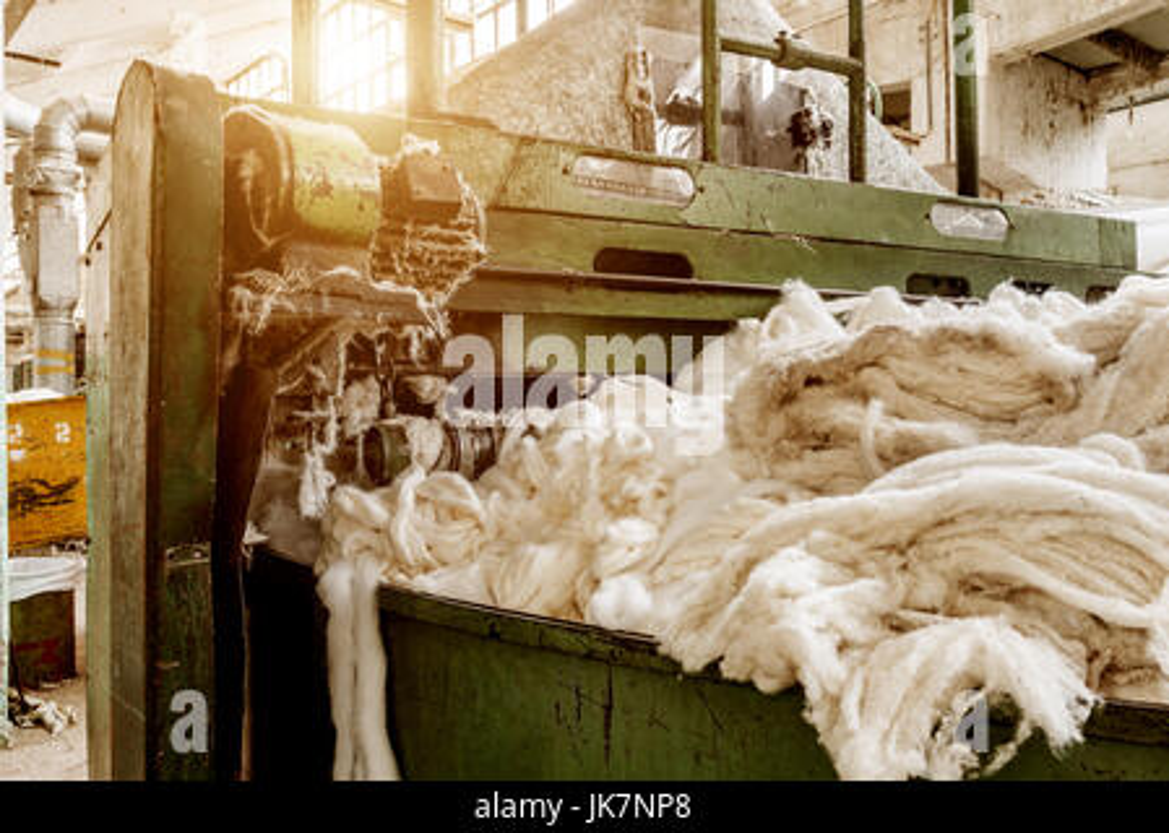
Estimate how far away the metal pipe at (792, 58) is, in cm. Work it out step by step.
Endpoints: (719, 37), (865, 75)
True size ≈ 38.5 cm
Apparent size = √((865 - 719)² + (75 - 37)²) = 151 px
Focal length ≈ 920 px
Depth = focal length × true size / apparent size = 920 × 38.5 / 151 = 234.6 cm
